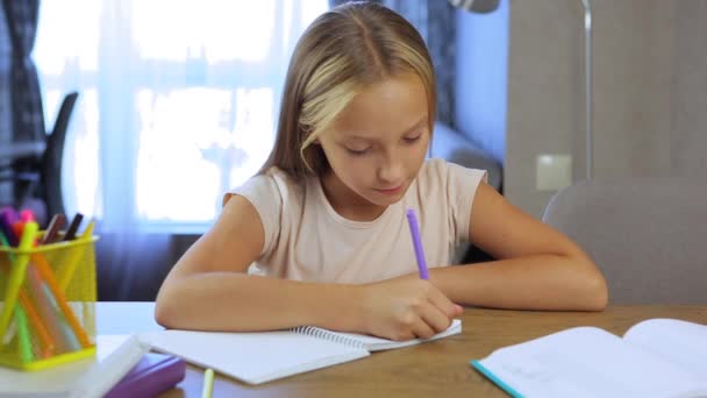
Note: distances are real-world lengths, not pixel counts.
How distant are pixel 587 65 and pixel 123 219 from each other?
1.91 m

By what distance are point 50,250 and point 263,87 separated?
2671 mm

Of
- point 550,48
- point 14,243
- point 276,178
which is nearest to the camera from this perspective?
point 14,243

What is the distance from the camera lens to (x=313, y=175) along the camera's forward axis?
53.3 inches

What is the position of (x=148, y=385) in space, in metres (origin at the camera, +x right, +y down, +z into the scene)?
(-0.17, 0.16, 0.76)

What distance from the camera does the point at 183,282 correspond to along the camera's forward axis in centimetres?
106

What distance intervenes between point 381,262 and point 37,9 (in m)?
2.55

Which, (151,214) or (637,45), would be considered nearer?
(637,45)

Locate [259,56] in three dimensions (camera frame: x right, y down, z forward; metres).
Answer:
(-0.36, -0.54, 3.37)

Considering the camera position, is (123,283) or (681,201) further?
(123,283)

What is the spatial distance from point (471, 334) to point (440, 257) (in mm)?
450

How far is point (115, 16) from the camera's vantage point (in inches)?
132

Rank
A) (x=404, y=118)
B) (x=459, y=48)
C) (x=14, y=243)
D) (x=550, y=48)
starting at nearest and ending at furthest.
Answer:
(x=14, y=243)
(x=404, y=118)
(x=550, y=48)
(x=459, y=48)

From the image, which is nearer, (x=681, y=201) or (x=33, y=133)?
(x=681, y=201)

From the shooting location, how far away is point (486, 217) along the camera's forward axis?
1.36 metres

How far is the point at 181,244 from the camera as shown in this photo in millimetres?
3482

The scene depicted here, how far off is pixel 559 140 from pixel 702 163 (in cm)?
40

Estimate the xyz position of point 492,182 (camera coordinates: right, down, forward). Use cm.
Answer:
(40, -5, 253)

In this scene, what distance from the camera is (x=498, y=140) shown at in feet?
8.66

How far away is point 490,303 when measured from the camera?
1.13 metres

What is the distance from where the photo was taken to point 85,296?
0.77 meters

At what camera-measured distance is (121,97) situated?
3393mm

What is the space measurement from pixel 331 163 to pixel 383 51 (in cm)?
16
